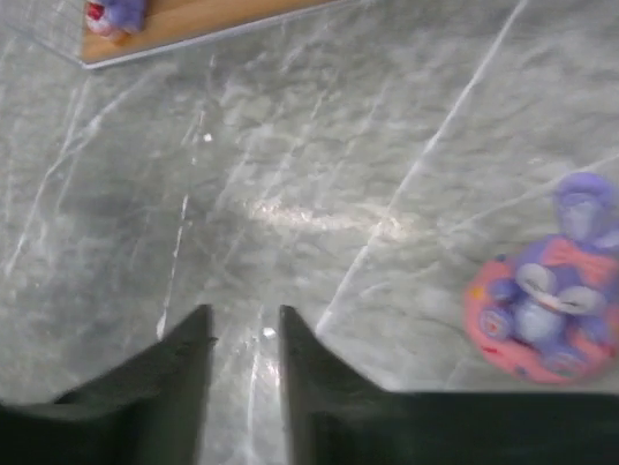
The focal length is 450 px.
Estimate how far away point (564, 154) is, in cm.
21.6
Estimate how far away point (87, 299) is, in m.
0.367
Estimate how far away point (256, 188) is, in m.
0.298
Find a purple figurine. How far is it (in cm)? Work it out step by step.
Pixel: (115, 8)
Opposite edges: (87, 13), (144, 13)
Size in pixels = 144 − 87 = 57 px
Actual size ≈ 4.2 cm
Depth = focal length × actual size ÷ size in pixels = 450 × 4.2 ÷ 57 = 33.2 cm
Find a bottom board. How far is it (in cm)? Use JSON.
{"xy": [185, 14], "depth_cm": 32.3}
